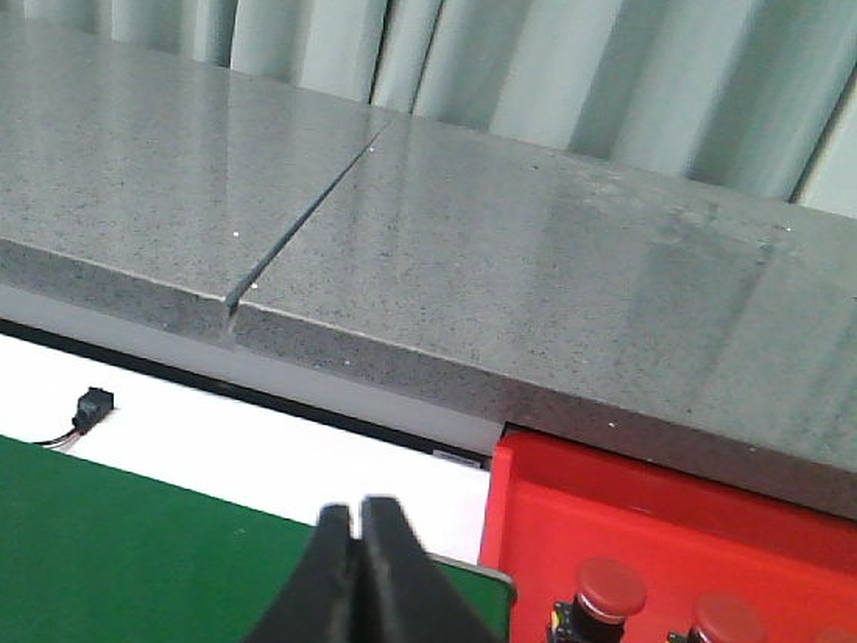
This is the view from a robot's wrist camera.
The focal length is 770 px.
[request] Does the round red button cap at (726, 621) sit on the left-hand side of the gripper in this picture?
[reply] No.
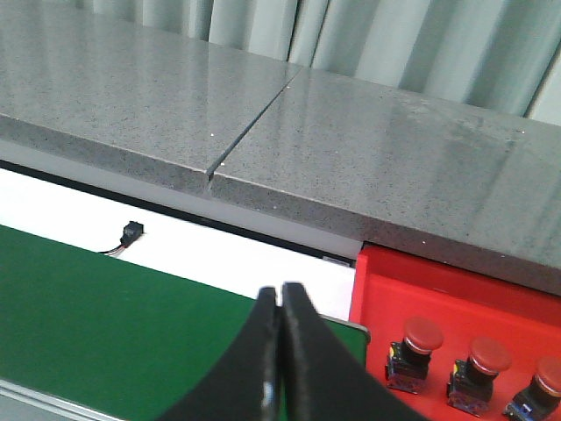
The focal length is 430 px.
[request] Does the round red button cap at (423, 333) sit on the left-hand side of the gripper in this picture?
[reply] No.
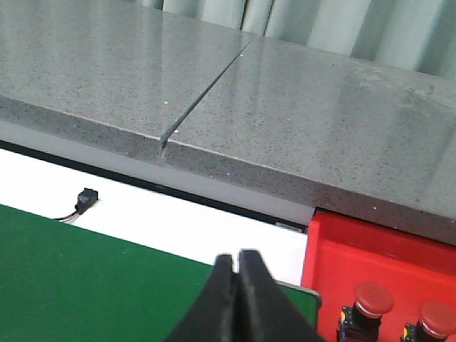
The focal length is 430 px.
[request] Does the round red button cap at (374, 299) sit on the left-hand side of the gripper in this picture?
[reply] No.
